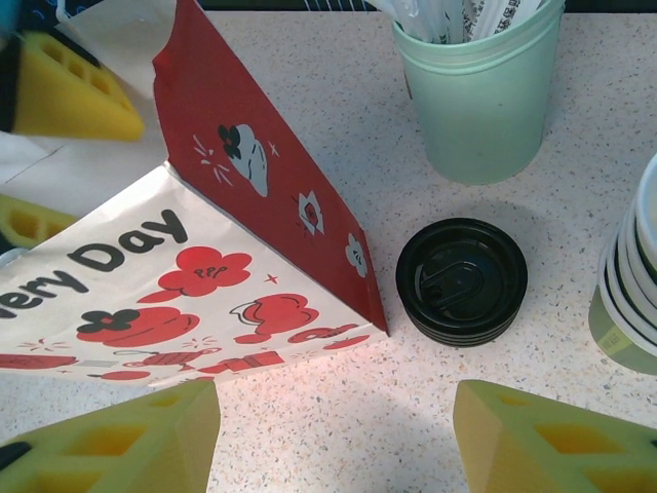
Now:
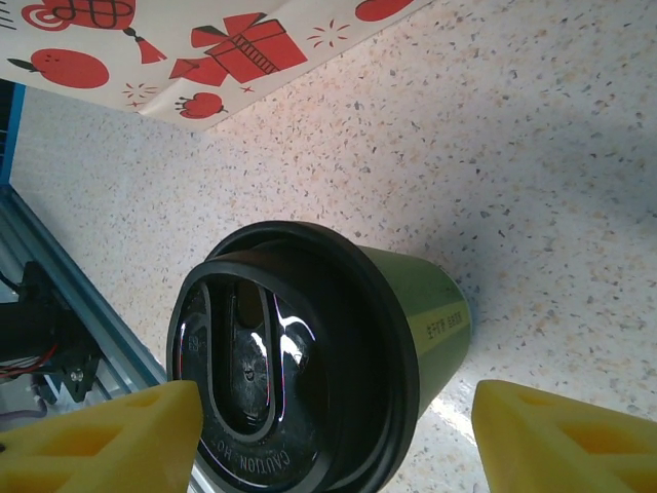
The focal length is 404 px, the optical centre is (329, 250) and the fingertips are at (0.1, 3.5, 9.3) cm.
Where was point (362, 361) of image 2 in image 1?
out of view
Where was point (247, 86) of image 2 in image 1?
[237, 372]
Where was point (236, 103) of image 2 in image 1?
[224, 379]
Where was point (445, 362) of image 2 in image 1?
out of view
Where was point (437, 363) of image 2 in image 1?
out of view
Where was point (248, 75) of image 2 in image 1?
[242, 368]
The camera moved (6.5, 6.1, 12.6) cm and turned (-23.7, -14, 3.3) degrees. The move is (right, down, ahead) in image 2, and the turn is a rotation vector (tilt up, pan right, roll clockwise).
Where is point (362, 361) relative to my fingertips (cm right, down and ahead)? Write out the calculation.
Same point in image 1: out of view, so can't triangulate
Depth ≈ 9.7 cm
Right of the camera = (x − centre x) × depth ÷ focal length = (362 − 329) × 9.7 ÷ 404 = 0.8 cm
Down from the camera = (y − centre y) × depth ÷ focal length = (361 − 250) × 9.7 ÷ 404 = 2.7 cm
Offset = (right, down, depth) − fingertips = (0.8, 2.7, 9.7) − (0.1, 3.5, 9.3) = (0.7, -0.8, 0.4) cm
Would the fingertips close on that exact spot? maybe
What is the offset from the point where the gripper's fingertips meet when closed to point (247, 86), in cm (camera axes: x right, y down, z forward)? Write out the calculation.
Same point in image 1: (237, 372)
Lens distortion: small
Corrected for the turn = (237, 372) rotated by (23.7, 14, -3.3) degrees = (342, 202)
Shift in y = 202 − 86 = 116 px
Pixels from centre = 202 − 250 = -48 px
Depth = (focal length × move down − pixels from centre × move ahead) ÷ shift = (404 × 6.1 − (-48) × 12.6) ÷ 116 = (2464.4 − (-604.8)) ÷ 116 = 3069.2 ÷ 116 = 26.5 cm
Right of the camera = (x − centre x) × depth ÷ focal length = (247 − 329) × 26.5 ÷ 404 = -5.4 cm
Down from the camera = (y − centre y) × depth ÷ focal length = (86 − 250) × 26.5 ÷ 404 = -10.8 cm
Offset = (right, down, depth) − fingertips = (-5.4, -10.8, 26.5) − (0.1, 3.5, 9.3) = (-5.5, -14.3, 17.2) cm
Would the fingertips close on that exact spot? no
